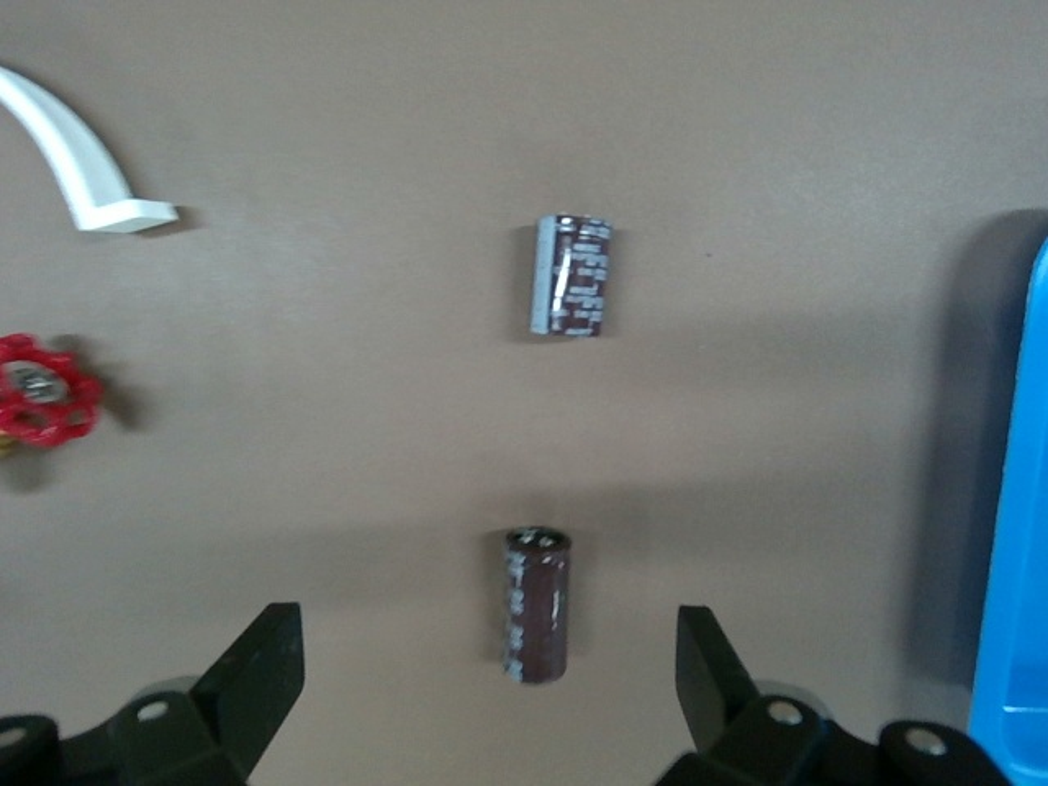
- If the brown electrolytic capacitor at (536, 549) and the white curved clamp at (92, 184) traded places, would the white curved clamp at (92, 184) then be on the right or left of the brown electrolytic capacitor at (536, 549) in the photo?
- Right.
- With 12 o'clock as straight ahead, which is closer to the direction of the white curved clamp at (92, 184) for a viewer in front of the camera looking back at it: 3 o'clock or 9 o'clock?
- 3 o'clock.
